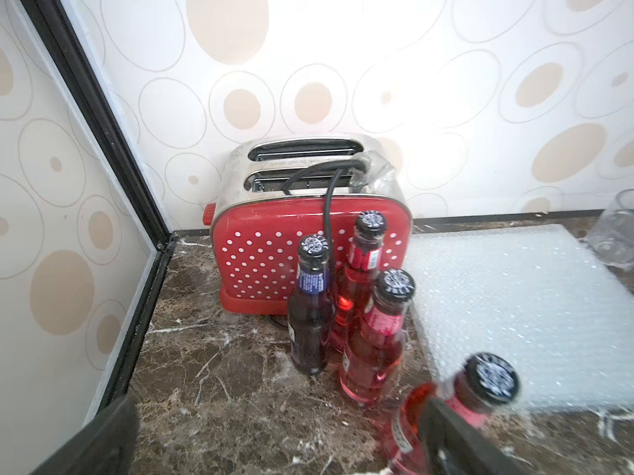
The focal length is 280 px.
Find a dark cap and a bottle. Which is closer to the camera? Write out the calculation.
Dark cap: at (490, 375), depth ≈ 16.3 cm
Bottle: at (376, 342), depth ≈ 24.5 cm
Depths: 16.3 < 24.5
Closer: dark cap
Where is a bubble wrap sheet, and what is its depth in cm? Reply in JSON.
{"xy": [519, 295], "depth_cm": 42.7}
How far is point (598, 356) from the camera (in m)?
0.362
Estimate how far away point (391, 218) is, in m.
0.312
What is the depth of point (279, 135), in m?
0.469
